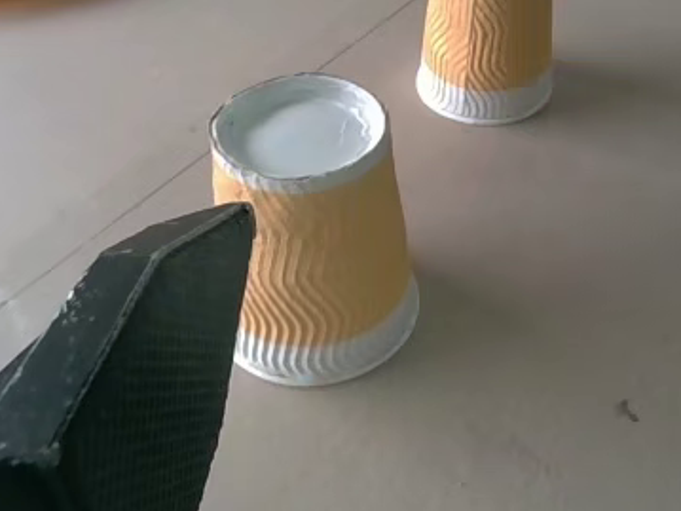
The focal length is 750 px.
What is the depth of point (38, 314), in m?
0.27
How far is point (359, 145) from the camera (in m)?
0.22
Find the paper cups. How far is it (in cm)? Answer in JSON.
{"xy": [312, 236], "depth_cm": 22.2}
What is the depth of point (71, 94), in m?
0.37
